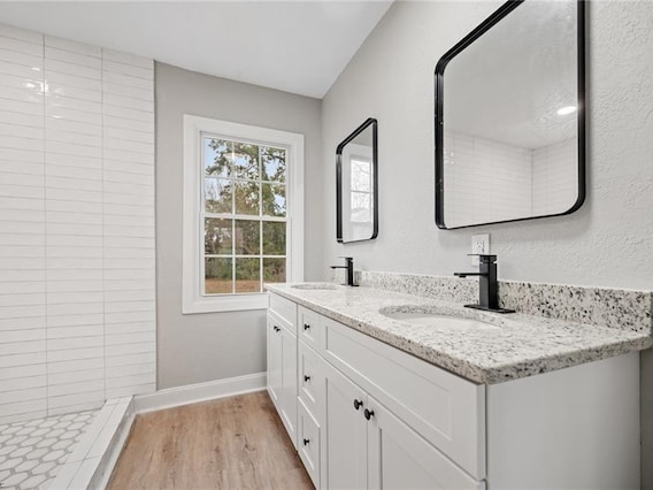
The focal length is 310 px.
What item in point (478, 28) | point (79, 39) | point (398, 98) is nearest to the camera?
point (478, 28)

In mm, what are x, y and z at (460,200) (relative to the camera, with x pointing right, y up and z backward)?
(589, 194, -1346)

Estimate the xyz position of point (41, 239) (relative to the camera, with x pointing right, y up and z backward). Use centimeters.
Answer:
(-187, 3, -207)

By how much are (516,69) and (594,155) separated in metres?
0.44

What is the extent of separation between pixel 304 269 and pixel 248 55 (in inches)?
68.0

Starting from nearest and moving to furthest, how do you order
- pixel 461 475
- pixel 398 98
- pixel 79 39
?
1. pixel 461 475
2. pixel 398 98
3. pixel 79 39

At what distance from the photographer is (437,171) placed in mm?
1442

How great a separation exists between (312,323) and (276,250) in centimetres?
148

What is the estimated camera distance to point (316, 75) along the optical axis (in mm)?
2520

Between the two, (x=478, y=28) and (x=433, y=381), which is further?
(x=478, y=28)

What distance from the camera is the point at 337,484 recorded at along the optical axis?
1.13m

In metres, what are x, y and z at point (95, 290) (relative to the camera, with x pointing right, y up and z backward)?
(-1.61, -0.32, -2.19)

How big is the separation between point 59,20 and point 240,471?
2.88 meters

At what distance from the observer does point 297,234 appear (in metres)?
2.80

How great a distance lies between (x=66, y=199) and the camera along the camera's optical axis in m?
2.12

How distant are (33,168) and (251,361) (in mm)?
2019

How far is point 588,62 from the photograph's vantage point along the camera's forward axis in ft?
2.95

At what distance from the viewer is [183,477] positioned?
1.57 m

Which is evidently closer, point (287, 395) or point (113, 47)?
point (287, 395)

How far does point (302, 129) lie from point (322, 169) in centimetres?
40

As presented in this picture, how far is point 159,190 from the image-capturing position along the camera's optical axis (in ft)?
7.74

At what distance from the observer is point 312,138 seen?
2.86m

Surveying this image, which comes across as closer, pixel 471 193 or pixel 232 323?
pixel 471 193
